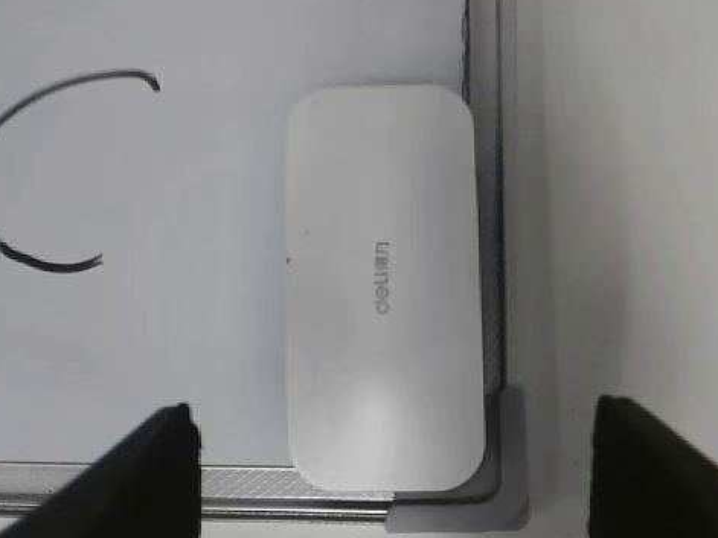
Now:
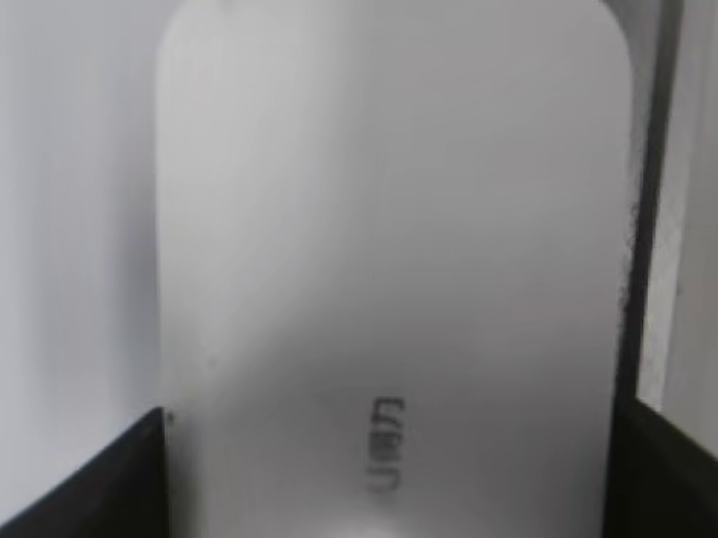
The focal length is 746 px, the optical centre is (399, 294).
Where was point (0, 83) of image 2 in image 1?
[191, 142]
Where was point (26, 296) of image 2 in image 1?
[194, 249]
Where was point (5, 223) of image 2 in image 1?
[186, 211]
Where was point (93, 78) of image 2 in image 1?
[237, 137]
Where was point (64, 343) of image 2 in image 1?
[213, 274]
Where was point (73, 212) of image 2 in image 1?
[223, 204]
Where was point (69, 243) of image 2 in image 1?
[219, 220]
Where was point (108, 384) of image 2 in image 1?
[235, 296]
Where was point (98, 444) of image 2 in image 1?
[227, 331]
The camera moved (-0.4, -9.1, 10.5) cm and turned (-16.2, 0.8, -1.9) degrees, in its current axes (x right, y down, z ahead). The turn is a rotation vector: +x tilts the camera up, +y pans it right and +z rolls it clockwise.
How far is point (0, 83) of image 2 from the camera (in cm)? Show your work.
Same point in image 1: (191, 142)
Lens distortion: small
Without the rotation = (191, 142) rotated by (16.2, -0.8, 1.9) degrees = (166, -107)
Shift in y = -107 − 83 = -190 px
Pixels from centre = -107 − 294 = -401 px
Depth = (focal length × move down − pixels from centre × move ahead) ÷ shift = (746 × (-9.1) − (-401) × 10.5) ÷ (-190) = (-6788.6 − (-4210.5)) ÷ (-190) = -2578.1 ÷ (-190) = 13.6 cm
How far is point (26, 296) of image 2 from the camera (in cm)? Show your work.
Same point in image 1: (194, 249)
Lens distortion: small
Without the rotation = (194, 249) rotated by (16.2, -0.8, 1.9) degrees = (175, 19)
Shift in y = 19 − 296 = -277 px
Pixels from centre = 19 − 294 = -275 px
Depth = (focal length × move down − pixels from centre × move ahead) ÷ shift = (746 × (-9.1) − (-275) × 10.5) ÷ (-277) = (-6788.6 − (-2887.5)) ÷ (-277) = -3901.1 ÷ (-277) = 14.1 cm
